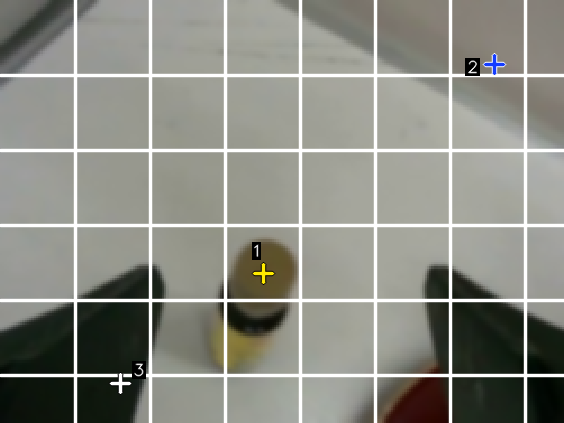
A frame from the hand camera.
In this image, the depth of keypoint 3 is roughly 11.9cm.
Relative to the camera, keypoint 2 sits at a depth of 49.1cm.
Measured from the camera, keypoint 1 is 23.3cm away.
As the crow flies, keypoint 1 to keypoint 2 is 37.0cm.
